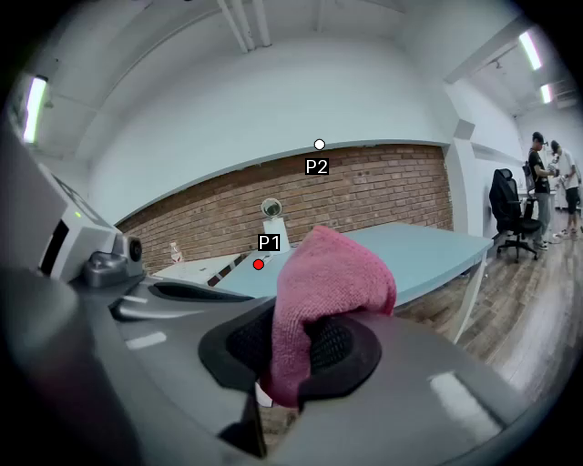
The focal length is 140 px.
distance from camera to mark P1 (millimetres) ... 714
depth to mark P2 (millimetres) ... 862
